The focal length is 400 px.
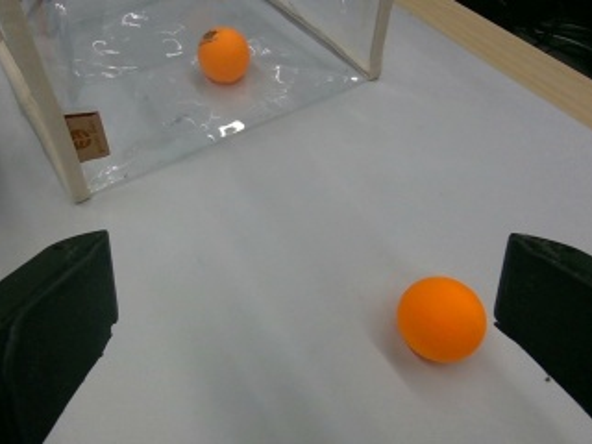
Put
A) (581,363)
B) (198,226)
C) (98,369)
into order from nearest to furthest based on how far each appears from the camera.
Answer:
(581,363) → (98,369) → (198,226)

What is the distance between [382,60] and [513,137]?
11.4 cm

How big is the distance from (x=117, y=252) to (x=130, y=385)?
76 mm

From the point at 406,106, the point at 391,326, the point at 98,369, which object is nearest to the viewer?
the point at 98,369

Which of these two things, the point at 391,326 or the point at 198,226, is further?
the point at 198,226

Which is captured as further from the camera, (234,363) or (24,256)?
(24,256)

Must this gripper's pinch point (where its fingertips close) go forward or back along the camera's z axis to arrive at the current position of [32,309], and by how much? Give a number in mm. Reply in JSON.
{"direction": "back", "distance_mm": 56}

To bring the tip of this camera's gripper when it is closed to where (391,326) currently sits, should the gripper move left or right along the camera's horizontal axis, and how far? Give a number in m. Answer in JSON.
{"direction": "right", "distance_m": 0.048}

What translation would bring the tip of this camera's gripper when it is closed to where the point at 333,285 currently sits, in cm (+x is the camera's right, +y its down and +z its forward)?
(1.9, 2.9, 11.2)

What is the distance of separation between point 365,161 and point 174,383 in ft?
0.601

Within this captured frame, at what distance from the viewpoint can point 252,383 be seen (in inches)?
7.53

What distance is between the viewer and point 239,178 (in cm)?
26.3

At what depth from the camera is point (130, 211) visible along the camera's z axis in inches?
9.50

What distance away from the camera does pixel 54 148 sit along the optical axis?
210mm

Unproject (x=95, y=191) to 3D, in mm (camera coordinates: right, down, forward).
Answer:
(-128, -19, 248)

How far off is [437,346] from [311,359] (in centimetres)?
5.9

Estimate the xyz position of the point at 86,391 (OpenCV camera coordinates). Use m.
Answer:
(-0.099, 0.080, 0.182)

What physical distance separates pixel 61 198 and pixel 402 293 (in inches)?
8.36

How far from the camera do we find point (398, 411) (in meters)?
0.190

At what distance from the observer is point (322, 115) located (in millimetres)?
304

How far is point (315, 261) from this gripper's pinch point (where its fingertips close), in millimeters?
121

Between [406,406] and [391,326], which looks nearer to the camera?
[406,406]

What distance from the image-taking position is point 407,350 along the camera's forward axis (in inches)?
8.14

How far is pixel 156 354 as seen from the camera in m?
0.195

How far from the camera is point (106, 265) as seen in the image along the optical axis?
0.252ft

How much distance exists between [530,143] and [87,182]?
1.017 feet

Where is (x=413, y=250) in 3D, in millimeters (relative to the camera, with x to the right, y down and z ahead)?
(69, 17, 242)
